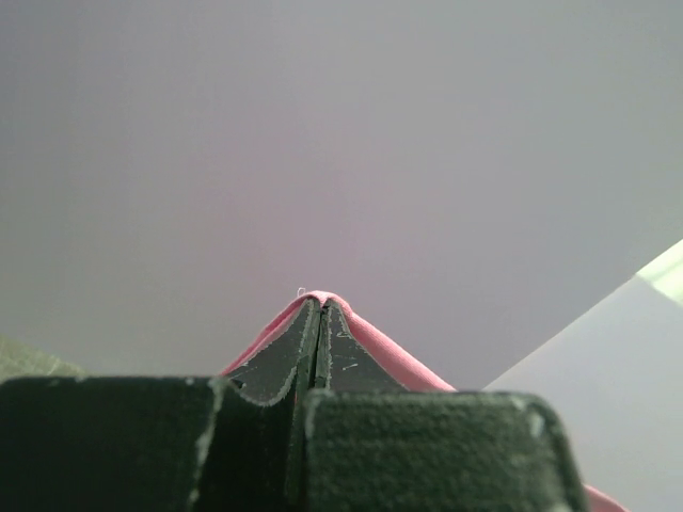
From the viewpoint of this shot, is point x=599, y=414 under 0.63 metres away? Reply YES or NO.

NO

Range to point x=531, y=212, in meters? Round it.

~0.79 metres

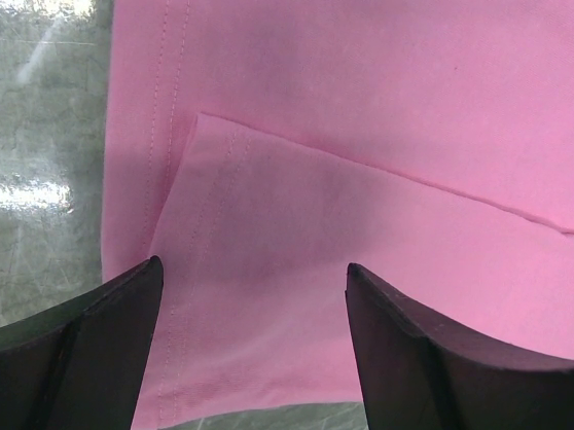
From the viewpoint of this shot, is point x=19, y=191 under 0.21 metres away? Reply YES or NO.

YES

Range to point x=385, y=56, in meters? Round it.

~0.15 metres

